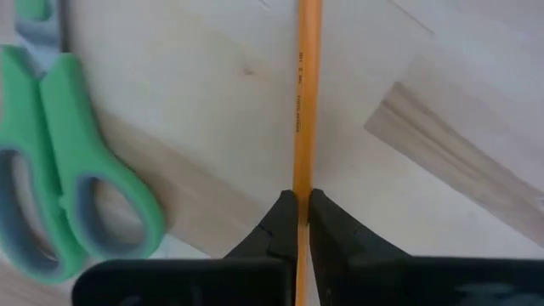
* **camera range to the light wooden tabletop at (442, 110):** 11.4 cm
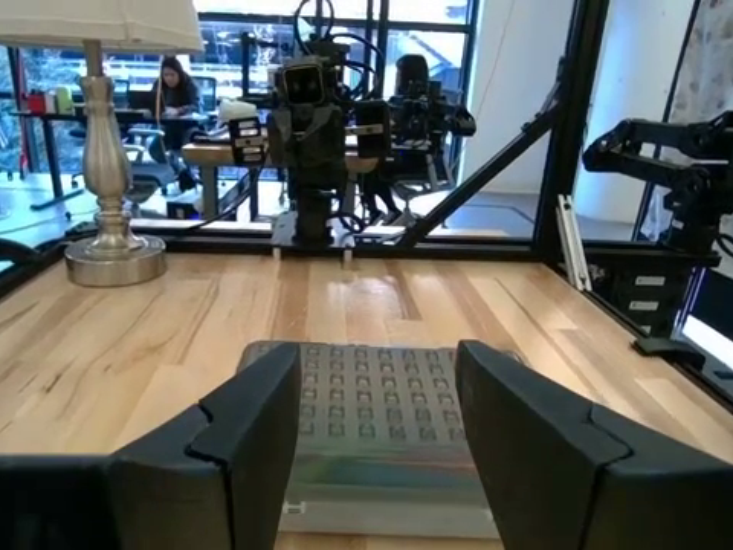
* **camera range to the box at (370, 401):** 30.0 cm
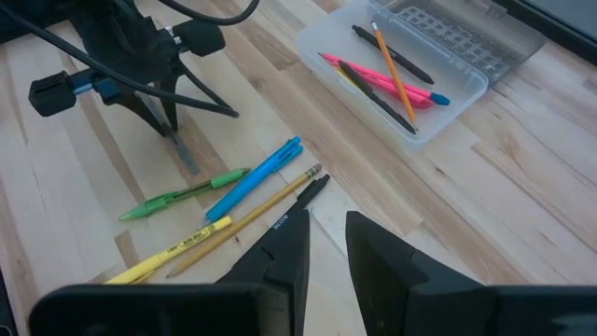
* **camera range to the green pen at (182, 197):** 32.1 cm
